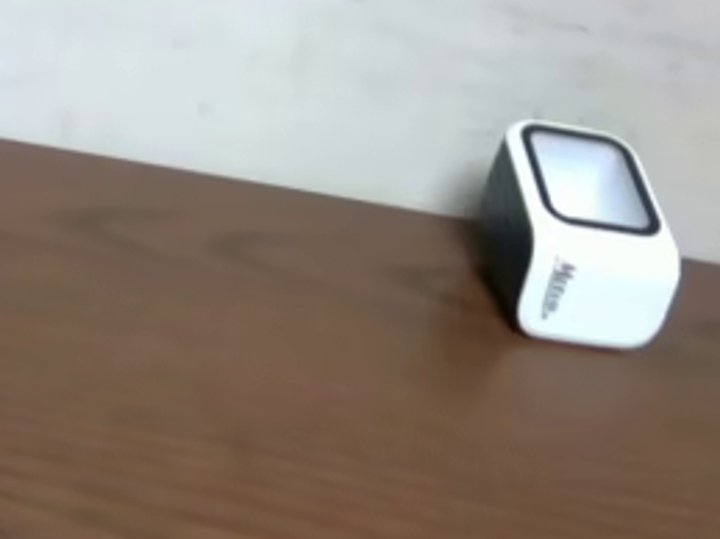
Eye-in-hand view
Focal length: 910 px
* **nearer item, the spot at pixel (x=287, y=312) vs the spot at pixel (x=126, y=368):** the spot at pixel (x=126, y=368)
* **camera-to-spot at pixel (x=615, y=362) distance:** 535 millimetres
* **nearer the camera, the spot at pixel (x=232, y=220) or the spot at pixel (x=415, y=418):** the spot at pixel (x=415, y=418)
